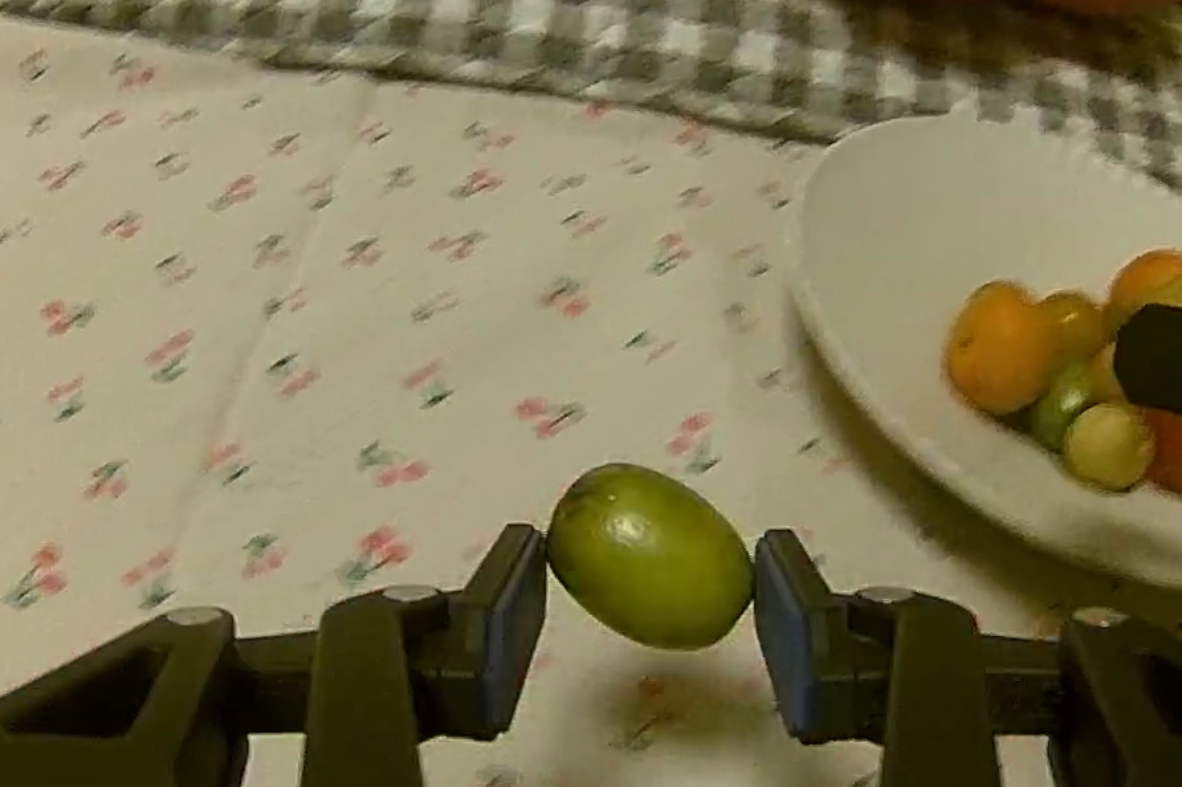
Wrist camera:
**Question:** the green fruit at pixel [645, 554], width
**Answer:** 3.3 cm

